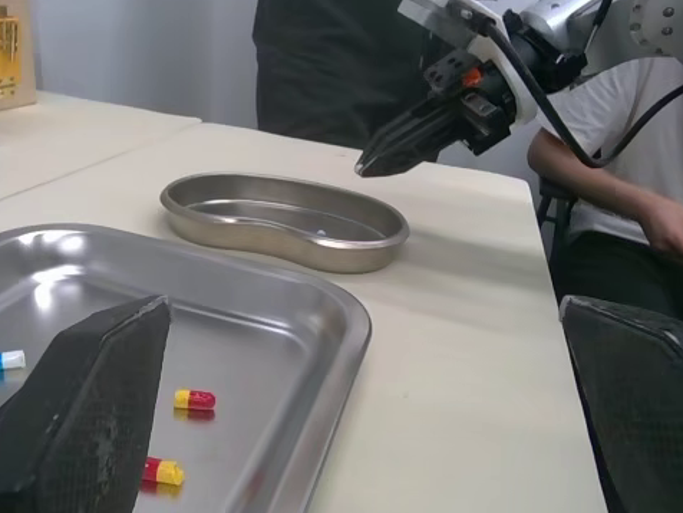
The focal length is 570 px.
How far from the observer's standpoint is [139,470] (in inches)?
3.27

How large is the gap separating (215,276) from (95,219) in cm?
13.0

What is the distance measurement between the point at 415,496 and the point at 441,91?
248 mm

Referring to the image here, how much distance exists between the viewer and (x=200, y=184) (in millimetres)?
432

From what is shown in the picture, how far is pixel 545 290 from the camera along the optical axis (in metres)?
0.38

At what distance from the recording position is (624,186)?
96.2 cm

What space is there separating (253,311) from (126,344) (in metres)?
0.22

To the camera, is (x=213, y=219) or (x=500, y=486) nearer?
(x=500, y=486)

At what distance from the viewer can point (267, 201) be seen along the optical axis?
1.466ft

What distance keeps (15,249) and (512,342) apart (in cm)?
27.4

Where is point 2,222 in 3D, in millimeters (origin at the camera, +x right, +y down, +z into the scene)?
(-220, -22, 355)

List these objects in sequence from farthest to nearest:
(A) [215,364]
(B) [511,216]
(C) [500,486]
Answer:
(B) [511,216] → (A) [215,364] → (C) [500,486]

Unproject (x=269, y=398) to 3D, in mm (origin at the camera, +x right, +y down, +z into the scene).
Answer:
(-31, 61, 240)

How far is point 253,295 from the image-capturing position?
0.30 m

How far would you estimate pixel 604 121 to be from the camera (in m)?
0.94

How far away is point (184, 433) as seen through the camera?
216mm

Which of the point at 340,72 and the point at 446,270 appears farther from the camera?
the point at 340,72

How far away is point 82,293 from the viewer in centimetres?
29.6

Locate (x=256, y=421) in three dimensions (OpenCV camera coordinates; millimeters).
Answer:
(-34, 67, 226)

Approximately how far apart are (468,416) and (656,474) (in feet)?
0.58

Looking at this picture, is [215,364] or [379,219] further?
[379,219]

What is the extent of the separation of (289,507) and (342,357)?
82 mm

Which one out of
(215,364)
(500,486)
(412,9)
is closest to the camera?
(500,486)
